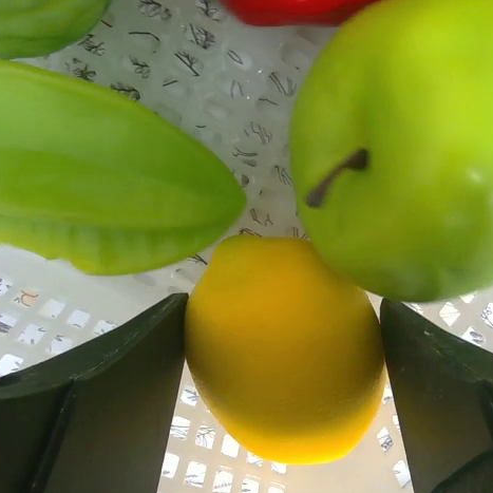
- If the gripper ignored the item closer to the image's top edge, which of the yellow fruit near (283, 337) or the green apple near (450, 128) would it pick?
1: the yellow fruit 2: the green apple
- 1
- Left or right: which direction should I push the green apple to widen its gap from the photo's centre line?
1: right 2: left
- 1
- If this photo were turned upside down, would the green apple show up to the right or left of the yellow fruit near (283, 337)?
1: left 2: right
- 1
- If the lens is focused on the green apple, should I tell the photographer to turn the focus nearer or farther to sharpen the yellow fruit near (283, 337)?
1: farther 2: nearer
- 1
- If the image is covered over from the bottom upward, is the green apple hidden before the yellow fruit near (283, 337)?
1: no 2: yes
- 1
- If the green apple and the yellow fruit near (283, 337) swapped places, would the green apple look bigger to the camera afterward?
1: yes 2: no
- 2
